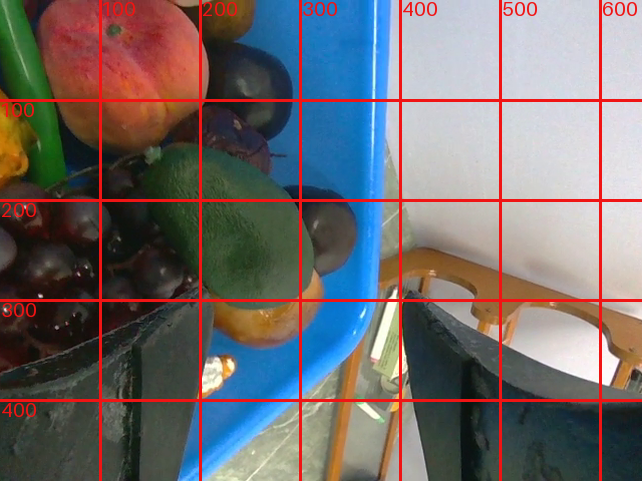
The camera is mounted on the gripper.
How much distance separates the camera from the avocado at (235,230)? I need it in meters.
The camera is 0.168 m from the avocado at (235,230).
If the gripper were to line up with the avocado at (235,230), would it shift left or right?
That's left.
